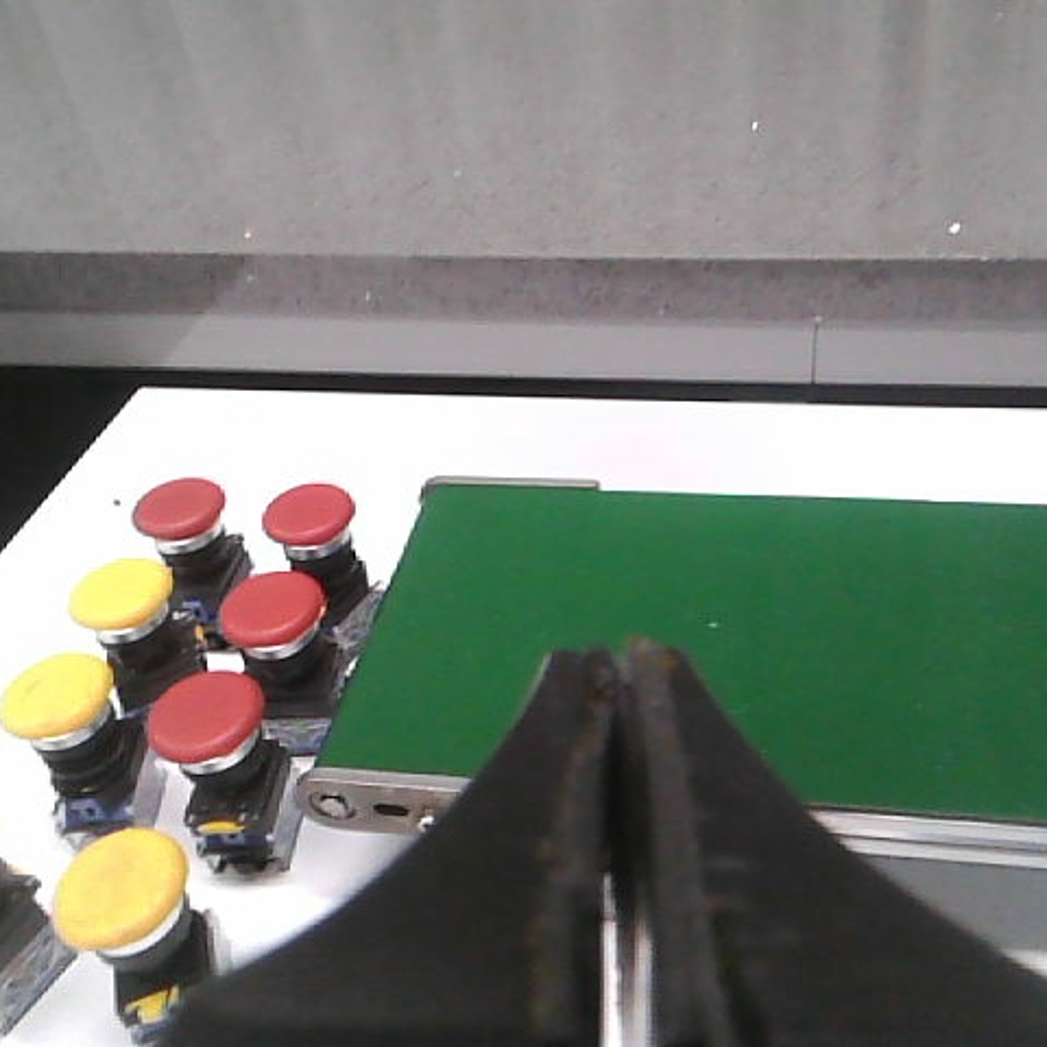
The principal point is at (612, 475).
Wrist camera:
where is the red button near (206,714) relative to the camera? answer as x, y, z in inches, using x right, y down, z forward.
-5.4, 3.2, 14.4
